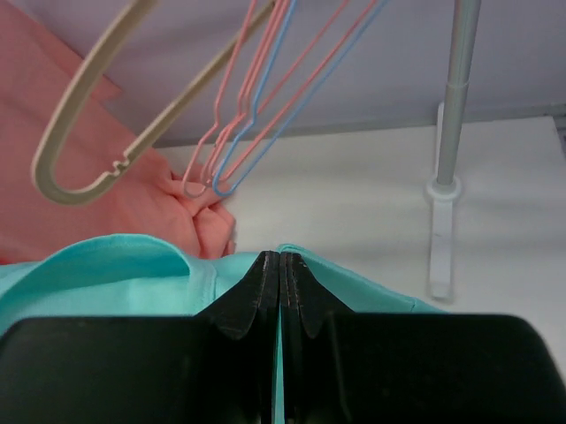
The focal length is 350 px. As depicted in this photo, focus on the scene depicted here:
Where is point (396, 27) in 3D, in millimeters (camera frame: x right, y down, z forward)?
(182, -285, 538)

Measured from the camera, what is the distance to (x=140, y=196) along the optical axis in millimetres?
717

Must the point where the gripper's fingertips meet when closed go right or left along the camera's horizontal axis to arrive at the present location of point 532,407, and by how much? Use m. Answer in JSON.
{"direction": "right", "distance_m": 0.020}

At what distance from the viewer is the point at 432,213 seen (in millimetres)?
587

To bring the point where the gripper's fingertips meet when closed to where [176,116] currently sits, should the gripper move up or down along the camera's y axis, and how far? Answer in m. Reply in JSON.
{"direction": "up", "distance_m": 0.126}

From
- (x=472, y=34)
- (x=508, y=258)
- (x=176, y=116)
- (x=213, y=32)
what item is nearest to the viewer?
(x=472, y=34)

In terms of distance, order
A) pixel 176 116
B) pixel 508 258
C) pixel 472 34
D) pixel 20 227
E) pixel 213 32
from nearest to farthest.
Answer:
pixel 472 34 < pixel 176 116 < pixel 20 227 < pixel 508 258 < pixel 213 32

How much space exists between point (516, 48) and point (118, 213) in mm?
750

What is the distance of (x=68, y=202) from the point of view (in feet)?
1.10

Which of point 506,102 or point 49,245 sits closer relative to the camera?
point 49,245

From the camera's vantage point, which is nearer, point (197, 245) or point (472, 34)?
point (472, 34)

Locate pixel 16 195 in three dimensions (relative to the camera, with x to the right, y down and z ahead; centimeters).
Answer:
(-37.8, -2.1, 49.3)

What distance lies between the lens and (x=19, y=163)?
50.9 cm

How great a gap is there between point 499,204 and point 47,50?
801 mm

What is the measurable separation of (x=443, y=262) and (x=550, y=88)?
0.38 m

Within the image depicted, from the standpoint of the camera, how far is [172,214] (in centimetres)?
70.0

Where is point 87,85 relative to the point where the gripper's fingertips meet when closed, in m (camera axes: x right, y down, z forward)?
(-0.166, -0.129, 0.148)

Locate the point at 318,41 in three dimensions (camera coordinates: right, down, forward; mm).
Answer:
(64, -279, 570)

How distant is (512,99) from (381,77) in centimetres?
24.7

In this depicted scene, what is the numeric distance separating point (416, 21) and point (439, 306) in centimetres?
43.3

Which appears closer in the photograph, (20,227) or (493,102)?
(20,227)

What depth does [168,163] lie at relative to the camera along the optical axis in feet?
2.60

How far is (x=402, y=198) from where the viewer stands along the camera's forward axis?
0.61 metres

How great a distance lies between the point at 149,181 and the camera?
75.1cm

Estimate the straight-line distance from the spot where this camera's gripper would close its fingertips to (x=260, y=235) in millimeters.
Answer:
510

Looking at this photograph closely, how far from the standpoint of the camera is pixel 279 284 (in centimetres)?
10.3
